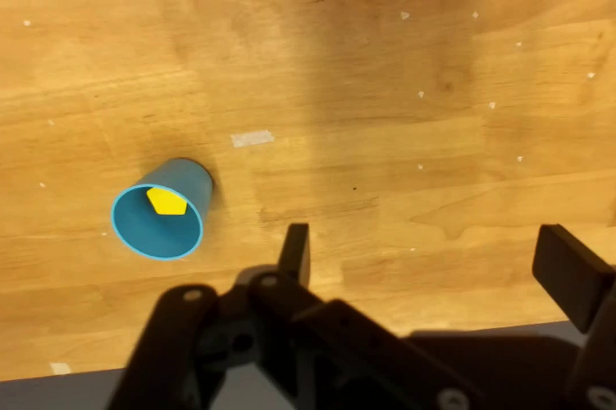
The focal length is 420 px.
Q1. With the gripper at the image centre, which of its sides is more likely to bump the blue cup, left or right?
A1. left

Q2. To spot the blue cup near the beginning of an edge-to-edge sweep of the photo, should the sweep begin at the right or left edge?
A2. left

